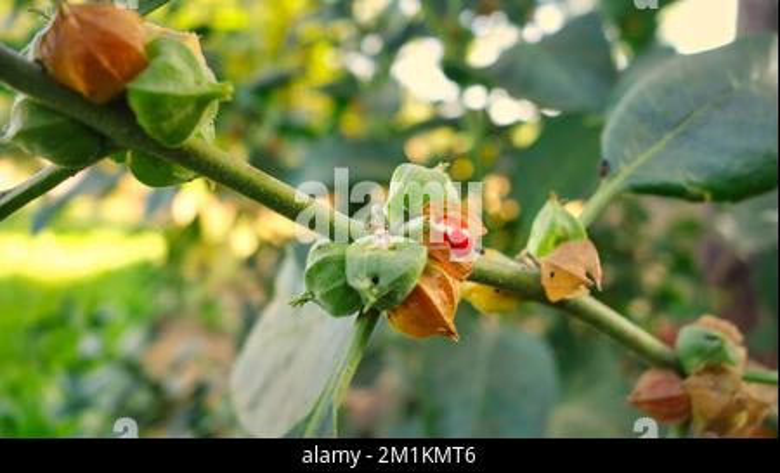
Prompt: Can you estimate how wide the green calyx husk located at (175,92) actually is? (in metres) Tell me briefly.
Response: Looks like 0.015 m.

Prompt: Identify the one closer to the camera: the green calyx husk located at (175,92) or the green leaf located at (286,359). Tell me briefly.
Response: The nearer one is the green calyx husk.

